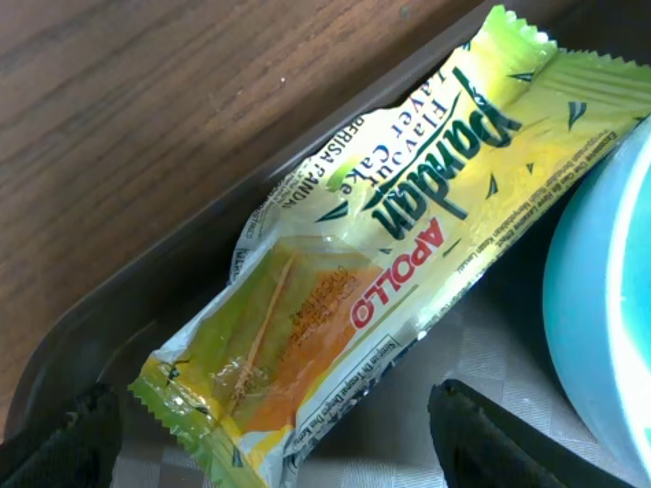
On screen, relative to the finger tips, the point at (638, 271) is higher.
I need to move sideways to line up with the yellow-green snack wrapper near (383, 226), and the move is 3 cm right.
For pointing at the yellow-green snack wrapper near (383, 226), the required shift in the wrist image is up.
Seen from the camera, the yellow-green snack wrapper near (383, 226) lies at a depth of 11 cm.
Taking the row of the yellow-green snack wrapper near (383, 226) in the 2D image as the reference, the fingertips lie below it.
